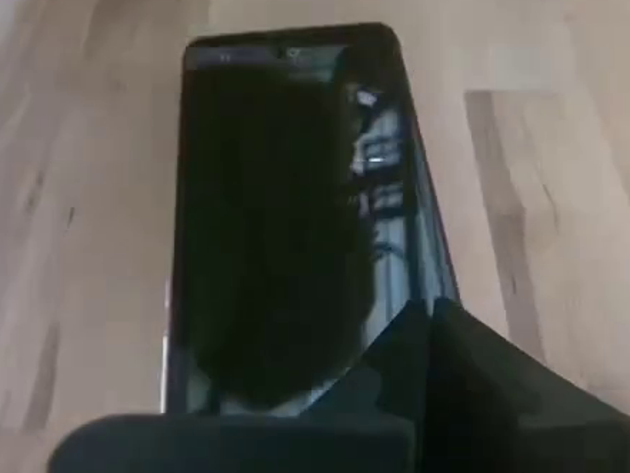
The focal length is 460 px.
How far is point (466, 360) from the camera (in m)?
0.075
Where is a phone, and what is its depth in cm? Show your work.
Position in the image: (312, 243)
Edge pixels: (177, 220), (439, 220)
Span in pixels = 439 - 177 = 262 px
Real span ≈ 7.0 cm
Depth = focal length × real span / span in pixels = 460 × 7.0 / 262 = 12.3 cm
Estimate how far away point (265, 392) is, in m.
0.105
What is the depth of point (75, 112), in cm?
15.2
